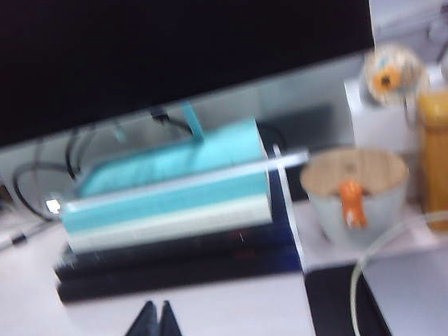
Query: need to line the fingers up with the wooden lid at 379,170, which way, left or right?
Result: Right
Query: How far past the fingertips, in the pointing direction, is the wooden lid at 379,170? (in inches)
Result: 10.3 inches
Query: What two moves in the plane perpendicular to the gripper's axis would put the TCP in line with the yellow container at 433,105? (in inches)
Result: Right by 9.2 inches, down by 2.2 inches
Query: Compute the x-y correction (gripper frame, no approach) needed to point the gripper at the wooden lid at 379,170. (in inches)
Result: Right by 7.6 inches, down by 4.7 inches
